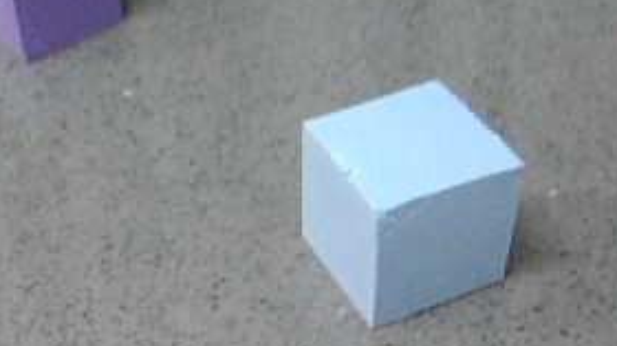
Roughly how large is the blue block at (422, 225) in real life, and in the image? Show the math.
True size ≈ 8.1 cm
Edge pixels: (381, 97), (446, 298)
Size in pixels = √((446 - 381)² + (298 - 97)²) = 211 px
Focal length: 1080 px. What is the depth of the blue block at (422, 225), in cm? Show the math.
Depth = focal length · true size / size in pixels = 1080 · 8.1 / 211 = 41.5 cm
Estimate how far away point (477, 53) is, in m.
0.539
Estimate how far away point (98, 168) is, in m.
0.492
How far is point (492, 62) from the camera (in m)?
0.534
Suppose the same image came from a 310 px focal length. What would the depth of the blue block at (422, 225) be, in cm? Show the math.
Depth = focal length · true size / size in pixels = 310 · 8.1 / 211 = 11.9 cm
